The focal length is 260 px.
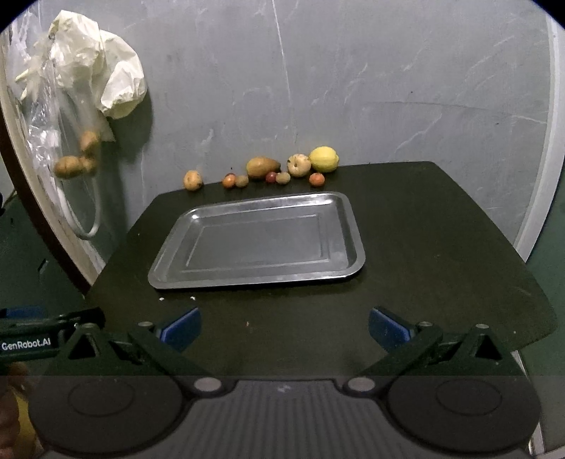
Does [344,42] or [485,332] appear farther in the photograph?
[344,42]

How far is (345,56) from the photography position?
397 millimetres

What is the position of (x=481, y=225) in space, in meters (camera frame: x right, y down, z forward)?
(0.294, -0.038, 0.326)

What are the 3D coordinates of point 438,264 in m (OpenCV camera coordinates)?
(0.179, 0.017, 0.281)

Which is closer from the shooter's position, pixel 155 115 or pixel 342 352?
pixel 342 352

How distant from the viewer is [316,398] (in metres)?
0.051

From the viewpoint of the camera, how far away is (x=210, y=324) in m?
0.264

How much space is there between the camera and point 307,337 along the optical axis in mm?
237

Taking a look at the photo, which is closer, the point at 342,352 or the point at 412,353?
the point at 412,353

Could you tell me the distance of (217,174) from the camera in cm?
56.7

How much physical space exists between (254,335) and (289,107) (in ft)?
1.397

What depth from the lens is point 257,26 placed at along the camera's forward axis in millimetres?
374

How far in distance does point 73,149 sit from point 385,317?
59.6 centimetres

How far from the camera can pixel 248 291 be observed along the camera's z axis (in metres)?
0.296

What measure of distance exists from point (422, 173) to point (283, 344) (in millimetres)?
441

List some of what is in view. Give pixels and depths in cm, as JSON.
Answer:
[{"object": "lone tan round fruit", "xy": [192, 180], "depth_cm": 53.4}, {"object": "shallow rectangular silver metal tray", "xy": [170, 271], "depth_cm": 34.4}, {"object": "dark round-cornered table", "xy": [424, 248], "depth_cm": 30.7}, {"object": "crumpled whitish bag", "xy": [106, 70], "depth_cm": 34.3}, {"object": "grey scuffed wall", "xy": [354, 87], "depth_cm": 43.0}]

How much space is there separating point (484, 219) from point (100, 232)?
90.9 cm

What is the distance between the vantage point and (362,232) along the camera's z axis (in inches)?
13.77
